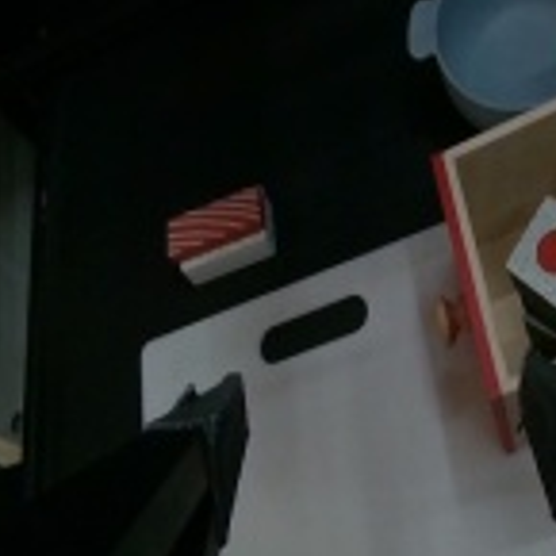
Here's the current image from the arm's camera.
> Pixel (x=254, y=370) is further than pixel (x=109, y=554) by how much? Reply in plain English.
Pixel (x=254, y=370) is farther from the camera than pixel (x=109, y=554) by 37.0 cm.
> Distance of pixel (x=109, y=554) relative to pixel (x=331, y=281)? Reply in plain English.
The distance separating pixel (x=331, y=281) and pixel (x=109, y=554) is roughly 37.7 cm.
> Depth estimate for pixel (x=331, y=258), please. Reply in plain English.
The distance between the camera and pixel (x=331, y=258) comes out to 45.7 cm.
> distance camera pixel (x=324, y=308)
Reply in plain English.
The distance from the camera to pixel (x=324, y=308) is 44.4 cm.
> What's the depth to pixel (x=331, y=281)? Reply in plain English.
The camera sees pixel (x=331, y=281) at a depth of 45.0 cm.
